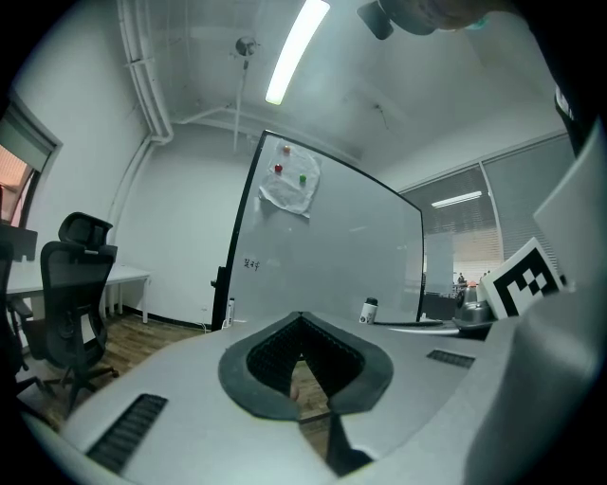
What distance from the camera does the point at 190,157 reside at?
69.40 inches

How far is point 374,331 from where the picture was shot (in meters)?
0.073

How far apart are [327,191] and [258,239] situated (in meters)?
0.345

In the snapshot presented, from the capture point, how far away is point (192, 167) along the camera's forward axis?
1.777 metres

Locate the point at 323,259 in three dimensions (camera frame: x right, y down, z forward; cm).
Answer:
(8.5, 6.2, 53.6)

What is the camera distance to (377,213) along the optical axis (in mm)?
688

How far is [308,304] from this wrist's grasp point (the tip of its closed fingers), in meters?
0.420

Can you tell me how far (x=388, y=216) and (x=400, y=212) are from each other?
0.152 meters

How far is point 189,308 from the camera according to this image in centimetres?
164.8

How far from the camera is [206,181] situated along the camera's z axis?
1.877 metres

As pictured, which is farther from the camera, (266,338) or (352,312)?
(352,312)

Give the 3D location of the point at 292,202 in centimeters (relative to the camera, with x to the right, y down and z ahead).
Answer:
(-3.3, -15.0, 51.2)

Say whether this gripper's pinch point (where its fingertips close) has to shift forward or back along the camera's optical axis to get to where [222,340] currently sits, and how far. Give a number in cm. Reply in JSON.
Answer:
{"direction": "back", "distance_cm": 4.8}

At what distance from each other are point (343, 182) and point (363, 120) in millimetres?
2357

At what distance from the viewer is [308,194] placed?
54.1 centimetres

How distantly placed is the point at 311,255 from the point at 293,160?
0.388 m

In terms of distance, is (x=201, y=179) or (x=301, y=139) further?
(x=301, y=139)

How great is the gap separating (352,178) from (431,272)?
1.570m

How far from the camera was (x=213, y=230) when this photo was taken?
189.5cm

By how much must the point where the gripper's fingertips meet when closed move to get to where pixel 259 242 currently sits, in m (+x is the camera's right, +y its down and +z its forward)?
(-0.145, -0.053, 0.345)

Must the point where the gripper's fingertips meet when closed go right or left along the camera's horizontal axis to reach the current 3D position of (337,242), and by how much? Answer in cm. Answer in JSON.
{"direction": "right", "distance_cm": 13.6}

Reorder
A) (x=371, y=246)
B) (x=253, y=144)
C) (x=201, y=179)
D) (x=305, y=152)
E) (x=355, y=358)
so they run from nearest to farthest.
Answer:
(x=355, y=358) < (x=305, y=152) < (x=371, y=246) < (x=201, y=179) < (x=253, y=144)

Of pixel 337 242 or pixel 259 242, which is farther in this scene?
pixel 337 242

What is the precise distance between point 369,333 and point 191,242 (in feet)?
7.604

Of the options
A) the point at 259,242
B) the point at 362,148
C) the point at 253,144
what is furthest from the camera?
the point at 362,148

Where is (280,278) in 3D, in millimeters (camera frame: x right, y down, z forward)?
(-71, 118, 467)

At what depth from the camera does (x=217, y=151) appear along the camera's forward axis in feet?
6.471
